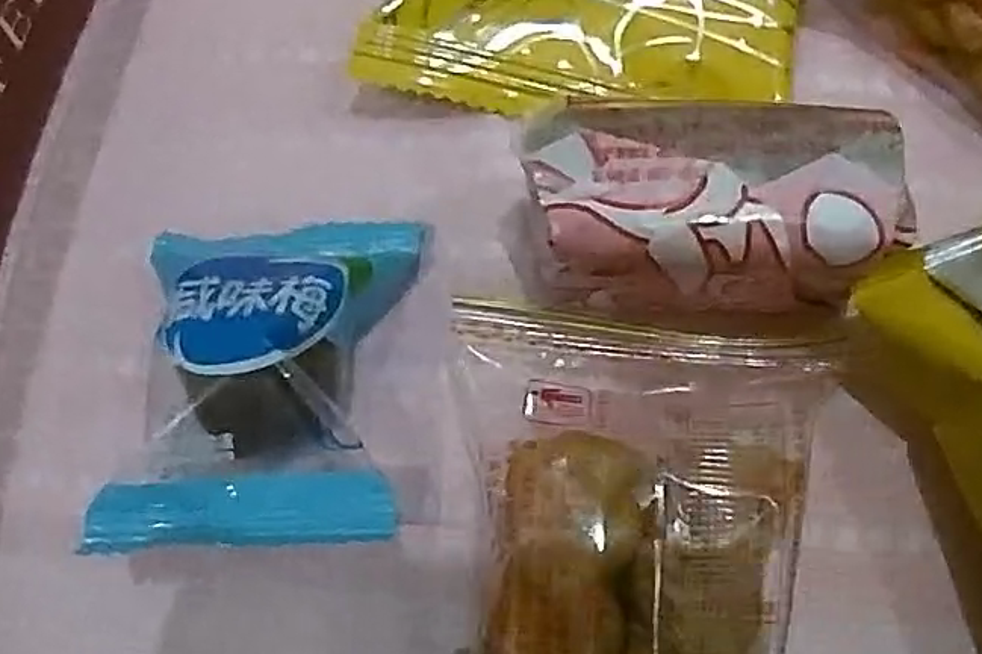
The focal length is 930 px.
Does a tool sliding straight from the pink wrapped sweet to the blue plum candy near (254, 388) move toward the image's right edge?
no
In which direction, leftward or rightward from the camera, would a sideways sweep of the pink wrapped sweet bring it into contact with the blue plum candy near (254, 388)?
leftward
